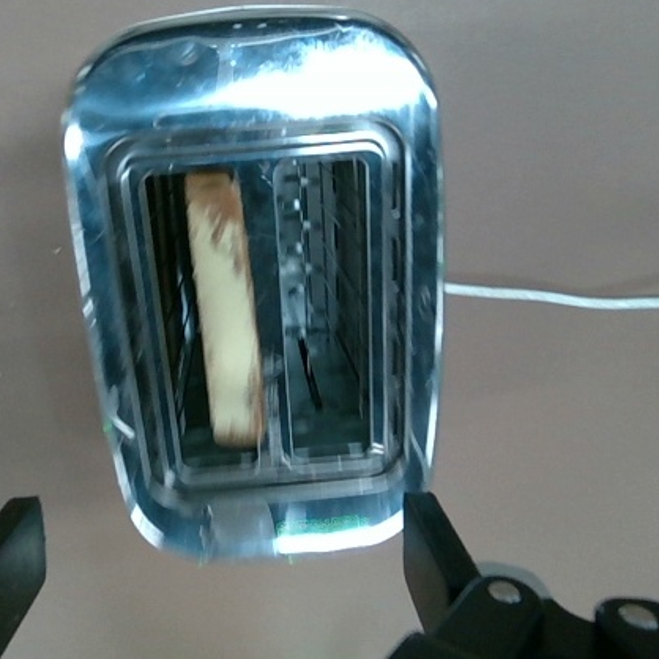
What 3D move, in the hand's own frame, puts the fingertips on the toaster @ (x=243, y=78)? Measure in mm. right: 4 mm, then up: 128 mm, then forward: 79 mm
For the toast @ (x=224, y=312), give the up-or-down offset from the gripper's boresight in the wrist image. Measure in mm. up: 36 mm
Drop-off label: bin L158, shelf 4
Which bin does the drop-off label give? The label gives bin L158.
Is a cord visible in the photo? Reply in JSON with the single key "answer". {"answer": "yes"}
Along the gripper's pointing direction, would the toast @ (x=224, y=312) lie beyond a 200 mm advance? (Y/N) N
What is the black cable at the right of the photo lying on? The cable is white; it lies on a plain brownish-grey surface
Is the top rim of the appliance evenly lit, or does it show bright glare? It shows bright glare
